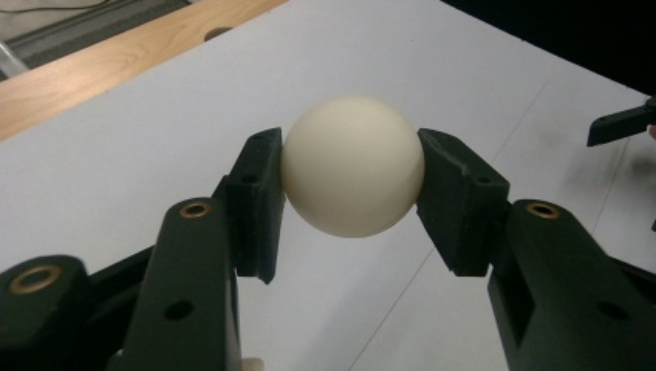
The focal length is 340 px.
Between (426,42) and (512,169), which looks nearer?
(512,169)

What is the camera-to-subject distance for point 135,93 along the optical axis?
0.981 feet

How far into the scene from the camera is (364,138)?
9.8cm

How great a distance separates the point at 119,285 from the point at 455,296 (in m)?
0.207

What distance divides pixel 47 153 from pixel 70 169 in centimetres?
2.6

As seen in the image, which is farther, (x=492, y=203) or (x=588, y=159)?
(x=588, y=159)

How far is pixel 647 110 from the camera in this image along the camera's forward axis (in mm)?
259

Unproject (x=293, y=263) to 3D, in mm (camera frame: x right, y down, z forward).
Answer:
(-22, 53, 224)

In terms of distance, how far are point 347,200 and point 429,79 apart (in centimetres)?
30.2

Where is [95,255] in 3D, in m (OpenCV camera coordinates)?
(-0.148, 0.045, 0.213)

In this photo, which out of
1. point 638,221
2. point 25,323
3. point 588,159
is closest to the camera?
point 25,323

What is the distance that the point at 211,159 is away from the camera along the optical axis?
0.872ft

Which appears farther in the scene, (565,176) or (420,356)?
(565,176)

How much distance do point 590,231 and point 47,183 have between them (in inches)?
16.37

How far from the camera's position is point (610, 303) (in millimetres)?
54

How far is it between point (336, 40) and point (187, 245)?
35.9 centimetres

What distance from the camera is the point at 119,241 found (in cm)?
22.0

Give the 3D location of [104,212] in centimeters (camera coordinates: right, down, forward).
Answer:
(-15.4, 1.9, 23.0)

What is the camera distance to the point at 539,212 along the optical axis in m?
0.078

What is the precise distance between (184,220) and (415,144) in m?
0.069

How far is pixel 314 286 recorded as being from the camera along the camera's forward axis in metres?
0.216

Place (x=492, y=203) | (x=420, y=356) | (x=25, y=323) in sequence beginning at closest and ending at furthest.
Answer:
(x=25, y=323)
(x=492, y=203)
(x=420, y=356)

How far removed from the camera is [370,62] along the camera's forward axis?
0.362 meters
